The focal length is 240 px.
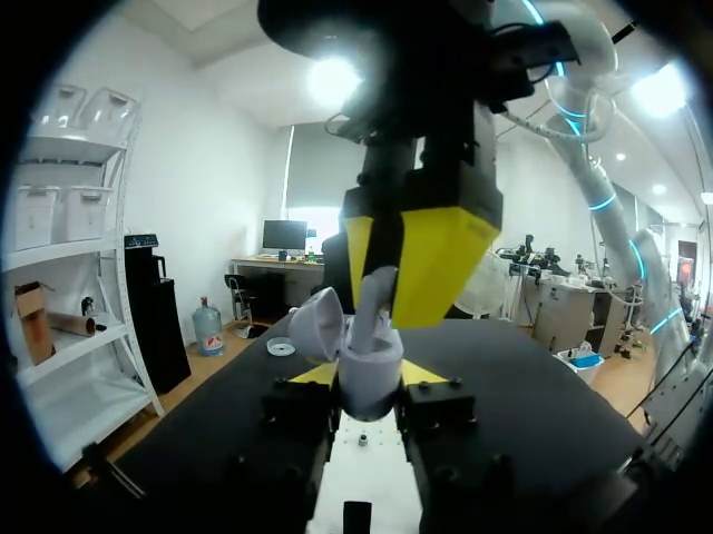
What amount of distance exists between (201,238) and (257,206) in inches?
37.76

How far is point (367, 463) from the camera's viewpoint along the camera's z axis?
18.2 centimetres

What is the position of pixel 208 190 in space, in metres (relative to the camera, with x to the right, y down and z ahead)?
(-1.497, -0.773, 1.752)

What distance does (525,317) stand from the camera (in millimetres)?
1799

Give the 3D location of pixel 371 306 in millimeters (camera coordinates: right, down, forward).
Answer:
(1, 11, 77)

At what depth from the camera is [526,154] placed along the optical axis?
2276mm

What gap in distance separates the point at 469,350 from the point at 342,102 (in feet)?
8.726

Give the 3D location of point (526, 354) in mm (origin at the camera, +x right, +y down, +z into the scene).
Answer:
(356, 184, 413)

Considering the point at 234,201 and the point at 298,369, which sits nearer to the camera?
the point at 298,369

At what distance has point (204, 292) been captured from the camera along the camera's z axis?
1836 mm

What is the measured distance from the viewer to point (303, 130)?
8.465 feet

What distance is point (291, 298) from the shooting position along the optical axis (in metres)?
2.622

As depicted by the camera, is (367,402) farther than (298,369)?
No

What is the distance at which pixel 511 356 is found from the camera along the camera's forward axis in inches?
16.24

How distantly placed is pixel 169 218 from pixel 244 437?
1.958 m

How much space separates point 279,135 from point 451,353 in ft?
10.764

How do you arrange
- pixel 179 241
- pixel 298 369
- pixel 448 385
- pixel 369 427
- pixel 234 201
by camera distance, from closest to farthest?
pixel 448 385 < pixel 369 427 < pixel 298 369 < pixel 179 241 < pixel 234 201

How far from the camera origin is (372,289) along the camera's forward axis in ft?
0.245

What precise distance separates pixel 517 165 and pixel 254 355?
328.6 cm

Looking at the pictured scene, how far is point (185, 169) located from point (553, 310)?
322.2 cm

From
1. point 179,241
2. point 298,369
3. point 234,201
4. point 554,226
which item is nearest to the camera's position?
point 298,369

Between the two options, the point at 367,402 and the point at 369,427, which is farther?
the point at 369,427

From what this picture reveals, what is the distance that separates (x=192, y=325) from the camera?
5.471 ft
